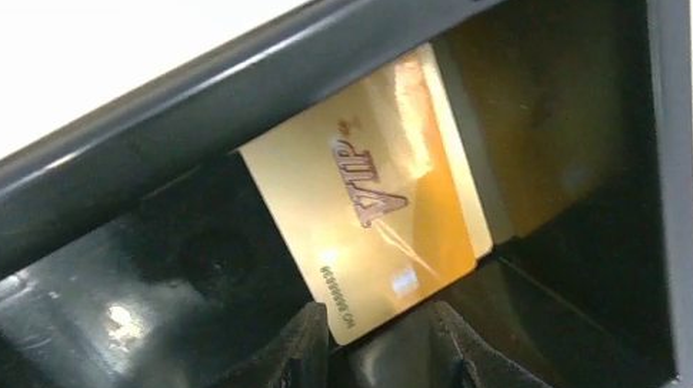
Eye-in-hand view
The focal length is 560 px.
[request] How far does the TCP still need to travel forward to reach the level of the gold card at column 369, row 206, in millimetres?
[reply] 34
